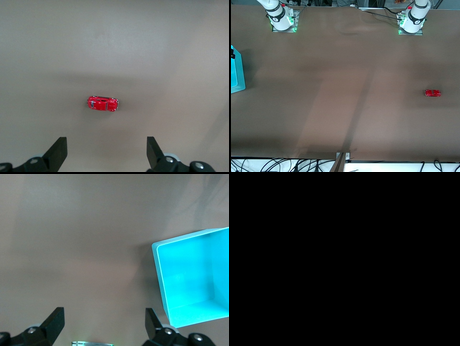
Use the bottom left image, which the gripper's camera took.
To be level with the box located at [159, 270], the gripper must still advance 30.2 centimetres.
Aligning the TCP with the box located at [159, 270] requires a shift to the right.
